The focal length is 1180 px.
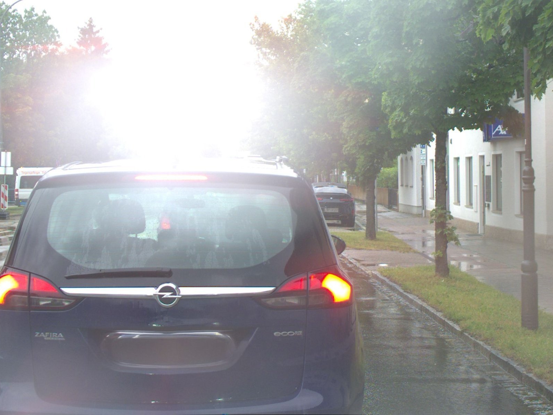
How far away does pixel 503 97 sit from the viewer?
16949 mm

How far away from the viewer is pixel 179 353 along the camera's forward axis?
16.7 ft

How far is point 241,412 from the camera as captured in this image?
5030mm

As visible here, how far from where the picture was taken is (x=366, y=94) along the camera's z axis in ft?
95.2

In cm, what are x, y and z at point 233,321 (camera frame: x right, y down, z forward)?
(-18, 48, 503)

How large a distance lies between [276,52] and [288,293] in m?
55.9

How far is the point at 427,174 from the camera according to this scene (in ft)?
181

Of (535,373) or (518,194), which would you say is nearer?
(535,373)

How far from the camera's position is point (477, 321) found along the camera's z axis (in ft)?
40.3

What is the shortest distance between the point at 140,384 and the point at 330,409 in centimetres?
81

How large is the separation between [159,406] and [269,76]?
5215cm

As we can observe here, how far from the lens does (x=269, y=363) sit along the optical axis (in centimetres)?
505

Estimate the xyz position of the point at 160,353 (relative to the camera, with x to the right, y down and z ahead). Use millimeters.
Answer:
(-492, 613, 5006)

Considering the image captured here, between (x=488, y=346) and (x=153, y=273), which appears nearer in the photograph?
(x=153, y=273)

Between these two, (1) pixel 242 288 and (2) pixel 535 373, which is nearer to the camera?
(1) pixel 242 288

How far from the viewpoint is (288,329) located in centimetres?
511

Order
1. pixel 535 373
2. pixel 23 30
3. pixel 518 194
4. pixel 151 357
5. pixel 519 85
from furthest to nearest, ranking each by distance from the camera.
1. pixel 23 30
2. pixel 518 194
3. pixel 519 85
4. pixel 535 373
5. pixel 151 357

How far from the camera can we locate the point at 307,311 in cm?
513

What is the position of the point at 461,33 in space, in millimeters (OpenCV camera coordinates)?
(2717, -2549, 17433)

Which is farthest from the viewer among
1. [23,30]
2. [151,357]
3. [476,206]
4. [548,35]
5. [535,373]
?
[23,30]

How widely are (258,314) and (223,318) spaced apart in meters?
0.15

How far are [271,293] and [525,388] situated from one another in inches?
176

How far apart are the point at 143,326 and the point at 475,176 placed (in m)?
34.5
